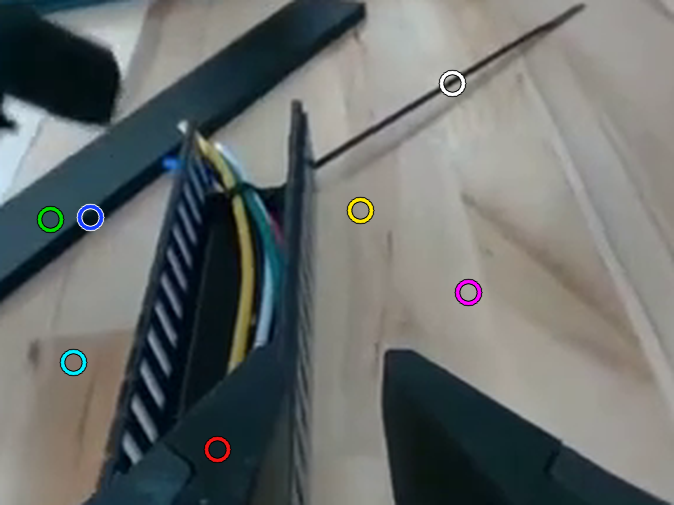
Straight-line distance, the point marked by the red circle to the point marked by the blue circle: 31 cm.
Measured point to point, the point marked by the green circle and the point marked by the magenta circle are 20 cm apart.
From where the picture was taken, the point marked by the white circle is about 41 cm away.
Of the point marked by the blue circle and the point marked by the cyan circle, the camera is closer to the point marked by the cyan circle.
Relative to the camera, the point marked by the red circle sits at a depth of 7 cm.
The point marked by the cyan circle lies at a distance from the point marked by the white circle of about 24 cm.
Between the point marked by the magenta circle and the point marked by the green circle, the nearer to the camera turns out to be the point marked by the magenta circle.
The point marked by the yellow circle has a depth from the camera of 35 cm.
